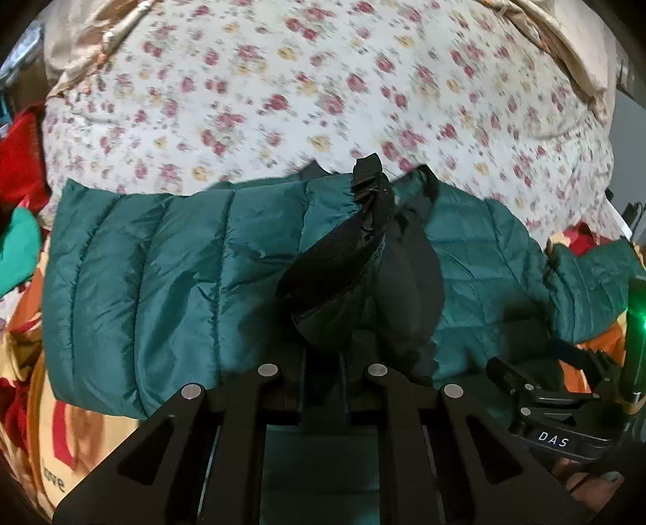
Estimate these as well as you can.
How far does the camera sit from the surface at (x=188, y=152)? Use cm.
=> 30.0cm
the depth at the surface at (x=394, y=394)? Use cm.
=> 6.5cm
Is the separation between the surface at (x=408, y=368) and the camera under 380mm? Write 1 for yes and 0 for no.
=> 1
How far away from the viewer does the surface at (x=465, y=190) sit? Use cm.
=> 31.5cm
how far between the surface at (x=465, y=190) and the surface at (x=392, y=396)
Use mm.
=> 352mm
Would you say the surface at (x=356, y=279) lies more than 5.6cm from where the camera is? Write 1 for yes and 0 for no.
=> 1
